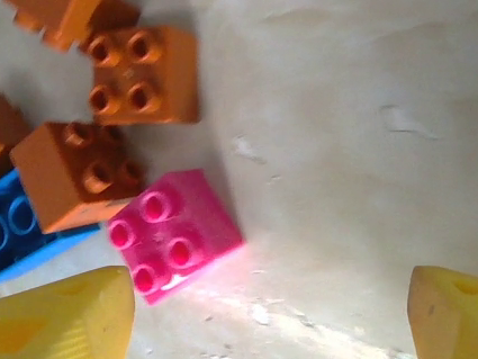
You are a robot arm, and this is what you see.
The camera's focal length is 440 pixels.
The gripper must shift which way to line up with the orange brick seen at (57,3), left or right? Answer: left
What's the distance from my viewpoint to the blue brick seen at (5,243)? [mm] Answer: 160
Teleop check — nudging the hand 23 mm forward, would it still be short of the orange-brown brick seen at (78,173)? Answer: Yes.
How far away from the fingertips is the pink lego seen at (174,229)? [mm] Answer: 54
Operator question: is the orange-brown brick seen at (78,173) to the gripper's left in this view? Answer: Yes.
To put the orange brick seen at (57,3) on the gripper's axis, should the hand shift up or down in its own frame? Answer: up
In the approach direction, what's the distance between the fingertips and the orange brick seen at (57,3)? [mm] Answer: 77
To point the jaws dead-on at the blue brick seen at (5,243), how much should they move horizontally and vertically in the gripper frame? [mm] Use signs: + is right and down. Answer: [-97, 37]
